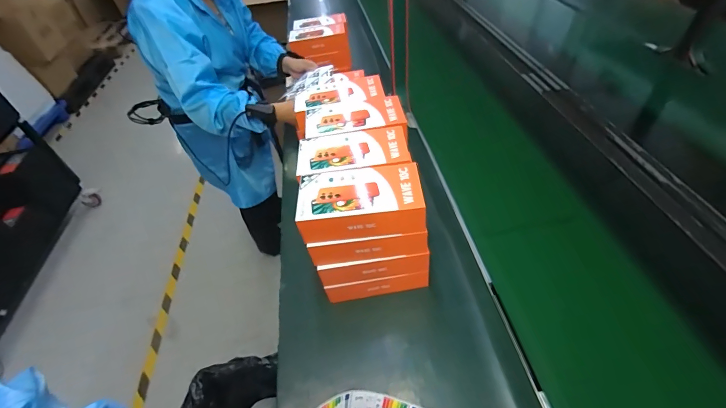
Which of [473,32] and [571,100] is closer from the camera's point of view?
[571,100]

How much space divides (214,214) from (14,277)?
82.2 centimetres

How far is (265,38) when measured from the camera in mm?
1078

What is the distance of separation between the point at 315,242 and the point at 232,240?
133.1 centimetres

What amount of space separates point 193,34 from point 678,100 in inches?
92.98

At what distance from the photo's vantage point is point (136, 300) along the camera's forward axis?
154.5cm

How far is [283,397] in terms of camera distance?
0.548 meters

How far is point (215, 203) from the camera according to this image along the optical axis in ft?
6.226

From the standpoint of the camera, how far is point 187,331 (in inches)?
54.66

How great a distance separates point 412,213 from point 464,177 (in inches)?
24.71

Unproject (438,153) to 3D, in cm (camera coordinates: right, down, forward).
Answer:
(24.0, -16.1, 107.3)

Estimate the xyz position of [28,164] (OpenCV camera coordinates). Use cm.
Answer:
(-153.5, -18.2, 154.7)

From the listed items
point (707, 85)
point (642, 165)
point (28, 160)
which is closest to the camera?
point (642, 165)

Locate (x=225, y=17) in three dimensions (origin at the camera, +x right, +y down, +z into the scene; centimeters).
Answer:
(-40.5, -55.1, 99.8)

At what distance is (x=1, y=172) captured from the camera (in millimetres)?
1459

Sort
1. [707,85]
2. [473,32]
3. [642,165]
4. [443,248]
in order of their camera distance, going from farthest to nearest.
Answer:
[707,85], [473,32], [642,165], [443,248]

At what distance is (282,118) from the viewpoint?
0.871 m

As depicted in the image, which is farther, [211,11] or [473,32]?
[473,32]

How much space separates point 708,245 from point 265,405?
989 mm

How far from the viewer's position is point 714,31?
164.0 cm

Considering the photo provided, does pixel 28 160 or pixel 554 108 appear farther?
pixel 28 160

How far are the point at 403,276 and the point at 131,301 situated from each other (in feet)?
4.919

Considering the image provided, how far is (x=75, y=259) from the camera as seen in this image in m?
1.703
